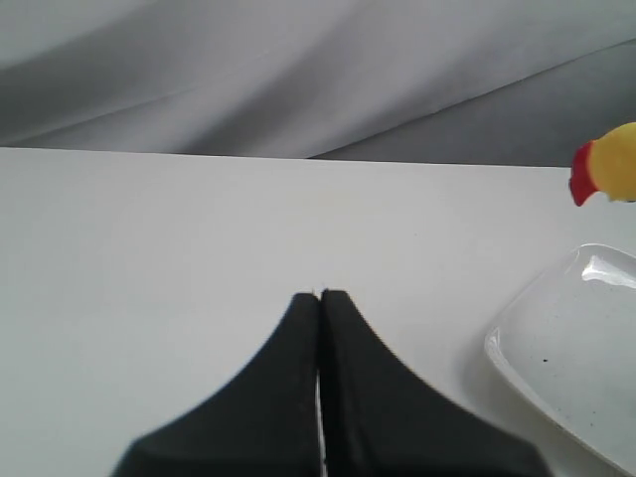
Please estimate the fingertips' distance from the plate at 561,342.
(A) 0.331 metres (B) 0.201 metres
(A)
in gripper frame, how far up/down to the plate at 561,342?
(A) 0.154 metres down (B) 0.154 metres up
(A)
